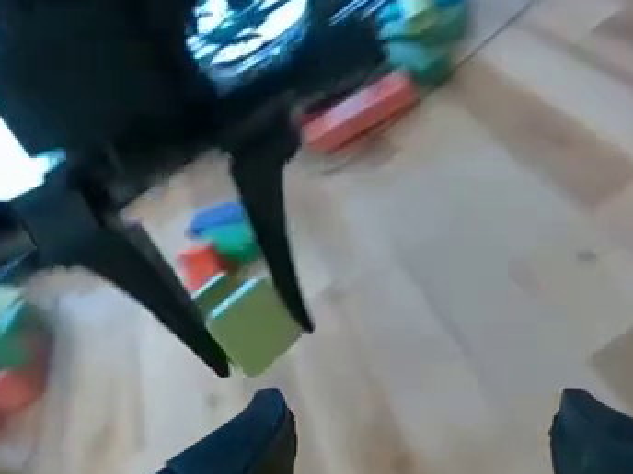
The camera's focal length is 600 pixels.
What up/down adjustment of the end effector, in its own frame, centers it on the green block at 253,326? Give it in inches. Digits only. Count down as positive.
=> 1.1
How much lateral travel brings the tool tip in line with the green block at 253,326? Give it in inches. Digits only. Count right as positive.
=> -2.2
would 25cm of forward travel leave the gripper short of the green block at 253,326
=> No.
